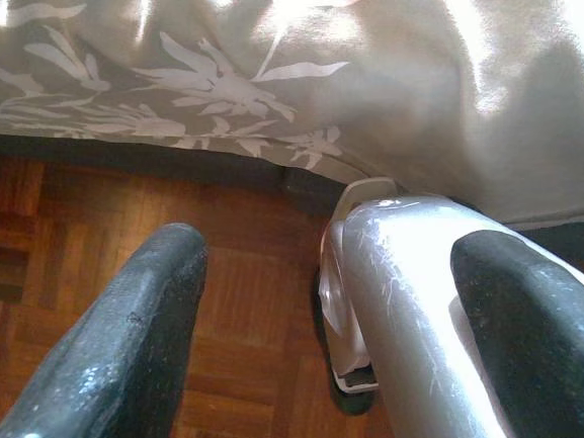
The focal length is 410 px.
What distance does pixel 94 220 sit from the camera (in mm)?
625

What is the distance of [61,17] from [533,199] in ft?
0.872

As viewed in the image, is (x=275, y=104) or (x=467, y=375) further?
(x=275, y=104)

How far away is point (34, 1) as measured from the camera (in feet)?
0.562

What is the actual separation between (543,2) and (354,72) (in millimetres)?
74

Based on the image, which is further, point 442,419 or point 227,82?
point 227,82

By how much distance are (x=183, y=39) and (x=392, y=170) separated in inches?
6.38

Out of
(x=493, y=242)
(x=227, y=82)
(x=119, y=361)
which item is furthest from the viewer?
(x=227, y=82)

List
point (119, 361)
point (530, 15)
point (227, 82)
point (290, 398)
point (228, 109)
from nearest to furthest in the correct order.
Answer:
point (119, 361) < point (530, 15) < point (227, 82) < point (228, 109) < point (290, 398)

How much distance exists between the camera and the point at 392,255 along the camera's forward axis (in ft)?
0.518

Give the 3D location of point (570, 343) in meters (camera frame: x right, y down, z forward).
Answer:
(0.043, 0.019, 0.062)

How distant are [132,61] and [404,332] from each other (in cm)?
17.3

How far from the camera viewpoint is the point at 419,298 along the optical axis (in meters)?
0.124

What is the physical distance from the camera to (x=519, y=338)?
2.92 inches

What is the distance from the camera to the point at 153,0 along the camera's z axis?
0.542ft

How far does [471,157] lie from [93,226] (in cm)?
57.7

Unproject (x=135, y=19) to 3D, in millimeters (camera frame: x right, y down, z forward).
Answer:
(-65, -83, 171)

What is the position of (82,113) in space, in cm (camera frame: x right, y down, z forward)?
(-14.3, -7.2, 28.0)

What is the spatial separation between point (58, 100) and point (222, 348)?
0.449 metres

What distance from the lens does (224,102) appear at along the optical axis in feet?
0.805

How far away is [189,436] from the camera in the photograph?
61.2 cm

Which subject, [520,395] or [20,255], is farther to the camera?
[20,255]

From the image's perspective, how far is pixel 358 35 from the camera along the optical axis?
0.166m
